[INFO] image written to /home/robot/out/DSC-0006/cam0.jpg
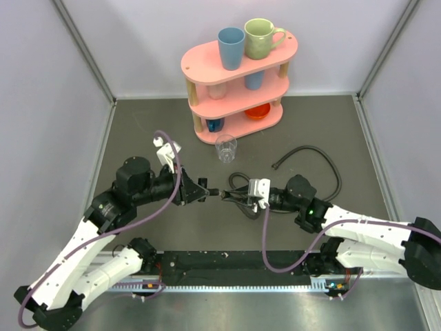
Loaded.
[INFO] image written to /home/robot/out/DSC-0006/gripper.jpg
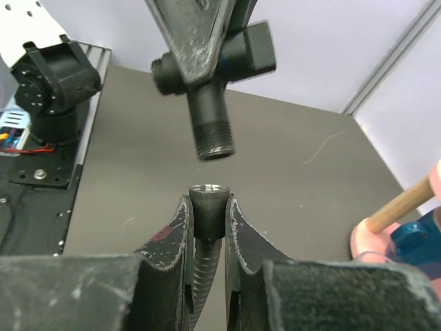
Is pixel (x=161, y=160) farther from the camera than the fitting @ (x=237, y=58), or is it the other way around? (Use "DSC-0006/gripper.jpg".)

pixel (x=161, y=160)

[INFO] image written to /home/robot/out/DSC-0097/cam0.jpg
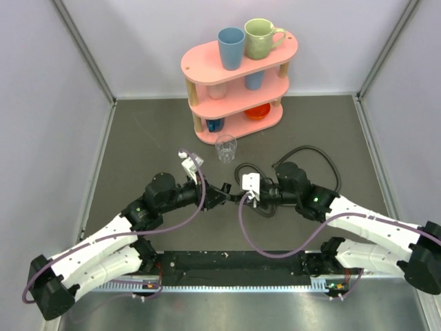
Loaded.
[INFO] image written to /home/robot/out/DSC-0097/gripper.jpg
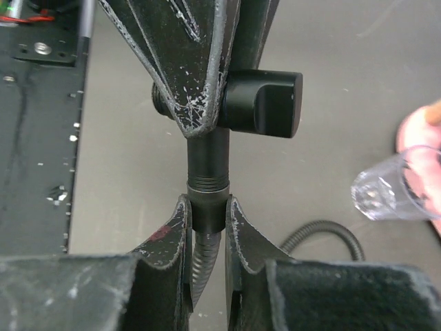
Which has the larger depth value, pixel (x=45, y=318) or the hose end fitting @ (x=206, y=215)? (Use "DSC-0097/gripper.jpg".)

hose end fitting @ (x=206, y=215)

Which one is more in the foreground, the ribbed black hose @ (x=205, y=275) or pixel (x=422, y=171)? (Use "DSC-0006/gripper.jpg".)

ribbed black hose @ (x=205, y=275)

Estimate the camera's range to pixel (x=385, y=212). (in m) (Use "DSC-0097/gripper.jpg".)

0.330

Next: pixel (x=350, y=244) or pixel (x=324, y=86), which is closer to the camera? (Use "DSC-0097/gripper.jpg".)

pixel (x=350, y=244)

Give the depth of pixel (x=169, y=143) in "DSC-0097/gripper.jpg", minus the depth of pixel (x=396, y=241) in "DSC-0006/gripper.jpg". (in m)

-0.053

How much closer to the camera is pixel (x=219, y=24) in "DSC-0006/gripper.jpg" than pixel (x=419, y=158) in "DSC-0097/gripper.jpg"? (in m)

0.244

